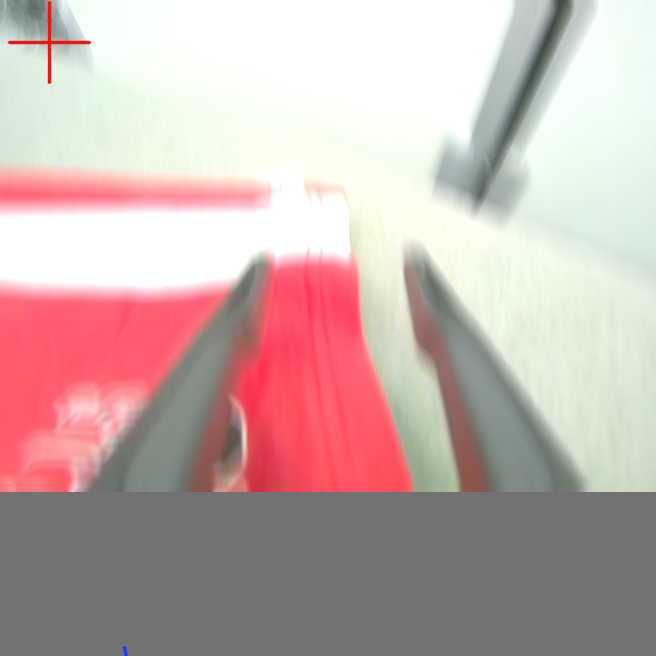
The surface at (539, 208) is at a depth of 42.1 centimetres.
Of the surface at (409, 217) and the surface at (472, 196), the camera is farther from the surface at (472, 196).
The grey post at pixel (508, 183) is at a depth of 41.9 centimetres.
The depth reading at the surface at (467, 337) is 7.3 centimetres.
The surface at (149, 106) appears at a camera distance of 23.9 centimetres.
